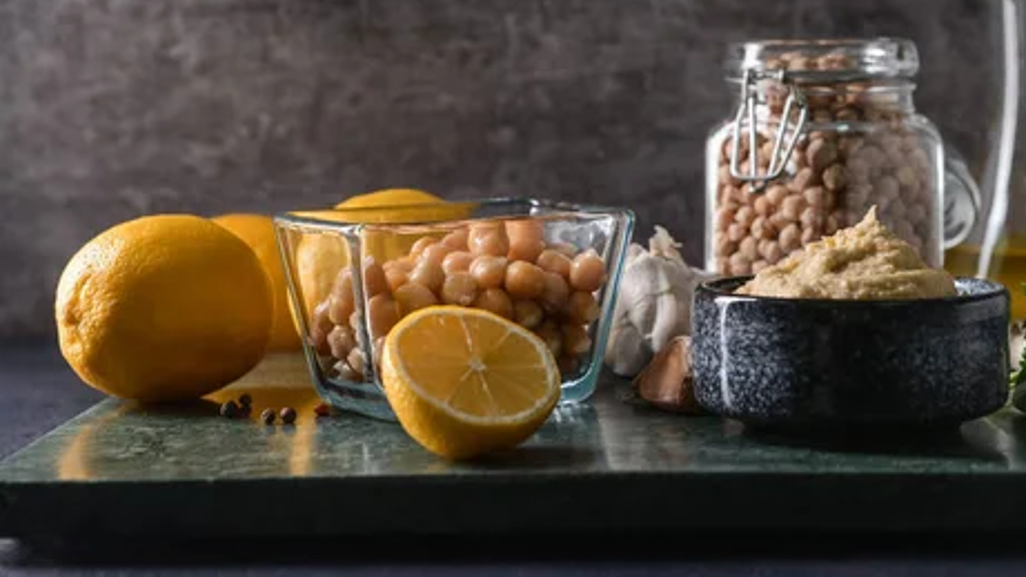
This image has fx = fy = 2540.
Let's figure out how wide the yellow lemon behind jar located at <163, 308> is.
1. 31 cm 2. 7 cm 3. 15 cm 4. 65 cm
2.
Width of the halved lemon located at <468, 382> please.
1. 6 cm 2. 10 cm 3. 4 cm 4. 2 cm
1.
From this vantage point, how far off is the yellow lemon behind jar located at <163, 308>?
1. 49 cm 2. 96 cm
2.
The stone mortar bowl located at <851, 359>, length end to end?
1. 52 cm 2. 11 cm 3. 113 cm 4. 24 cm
2.
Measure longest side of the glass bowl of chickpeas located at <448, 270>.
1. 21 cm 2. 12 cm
2.
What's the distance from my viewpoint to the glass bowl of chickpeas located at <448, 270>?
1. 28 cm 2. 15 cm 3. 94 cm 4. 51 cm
3.
